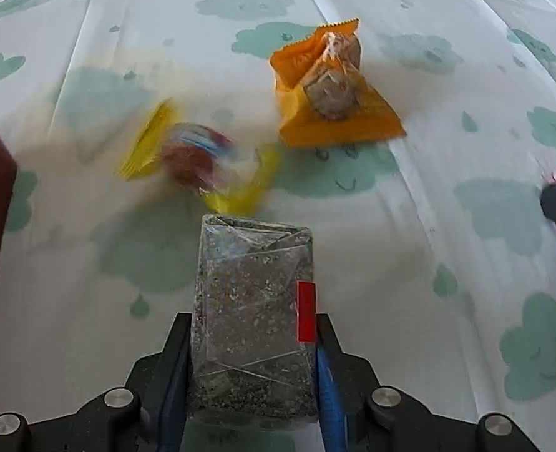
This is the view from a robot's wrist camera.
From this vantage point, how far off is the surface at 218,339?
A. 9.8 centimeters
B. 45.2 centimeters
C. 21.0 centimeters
A

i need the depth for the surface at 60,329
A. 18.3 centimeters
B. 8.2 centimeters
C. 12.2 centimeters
C

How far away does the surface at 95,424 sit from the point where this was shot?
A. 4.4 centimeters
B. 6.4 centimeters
B

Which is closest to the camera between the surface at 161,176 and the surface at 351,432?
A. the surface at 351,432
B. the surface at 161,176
A

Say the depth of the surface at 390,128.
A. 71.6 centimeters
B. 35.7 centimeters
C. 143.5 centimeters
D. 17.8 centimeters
D

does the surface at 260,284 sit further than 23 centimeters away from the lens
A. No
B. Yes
A

